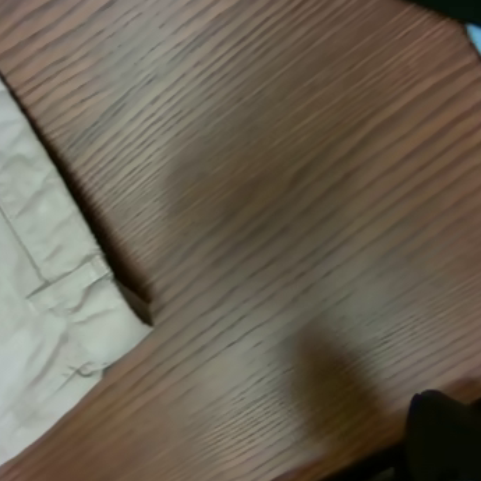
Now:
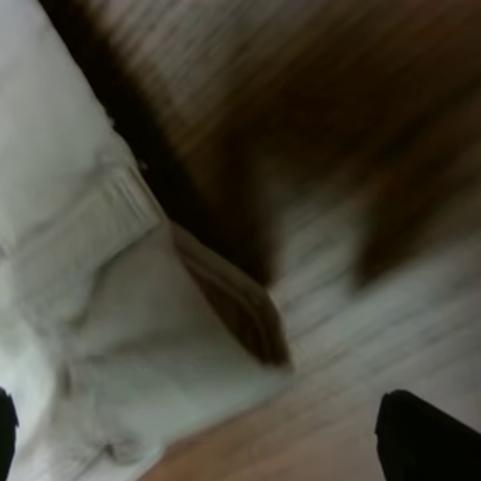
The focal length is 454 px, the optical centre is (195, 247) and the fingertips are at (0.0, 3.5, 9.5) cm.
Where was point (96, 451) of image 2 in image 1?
[73, 371]
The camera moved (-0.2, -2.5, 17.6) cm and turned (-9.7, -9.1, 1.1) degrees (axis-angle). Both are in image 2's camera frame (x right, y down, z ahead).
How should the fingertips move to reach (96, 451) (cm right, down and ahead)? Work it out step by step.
Match in image 1: (73, 371)
Lens distortion: small
With the camera's turn undone = (73, 371) rotated by (9.7, 9.1, -1.1) degrees = (152, 290)
Parallax in y = 290 - 451 = -161 px
Pixels from centre = 290 - 247 = 43 px
Depth = (focal length × move down - pixels from centre × move ahead) / parallax = (454 × (-2.5) - 43 × 17.6) / (-161) = (-1135 - 756.8) / (-161) = -1891.8 / (-161) = 11.8 cm
Right of the camera = (x - centre x) × depth / focal length = (96 - 195) × 11.8 / 454 = -2.6 cm
Down from the camera = (y - centre y) × depth / focal length = (451 - 247) × 11.8 / 454 = 5.3 cm
From the fingertips = (right, down, depth) - fingertips = (-2.6, 5.3, 11.8) - (0.0, 3.5, 9.5) = (-2.6, 1.8, 2.3) cm
Between the fingers? no
